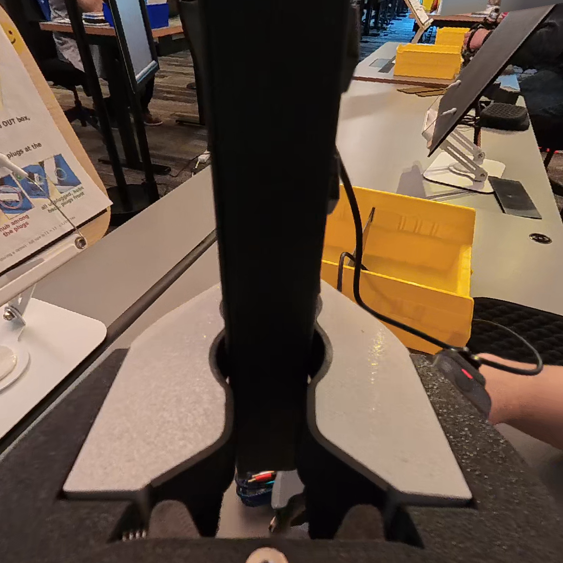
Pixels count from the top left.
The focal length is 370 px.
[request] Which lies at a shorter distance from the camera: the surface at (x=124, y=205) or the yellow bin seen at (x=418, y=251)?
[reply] the yellow bin seen at (x=418, y=251)
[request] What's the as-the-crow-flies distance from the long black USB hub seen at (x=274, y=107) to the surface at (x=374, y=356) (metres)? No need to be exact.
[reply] 0.06 metres
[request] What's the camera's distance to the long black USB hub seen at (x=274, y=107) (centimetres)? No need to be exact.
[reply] 6 centimetres
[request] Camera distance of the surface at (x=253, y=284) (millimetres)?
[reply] 77 millimetres
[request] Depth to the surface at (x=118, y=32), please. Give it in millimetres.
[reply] 793 millimetres
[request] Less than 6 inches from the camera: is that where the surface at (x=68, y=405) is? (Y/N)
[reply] Y
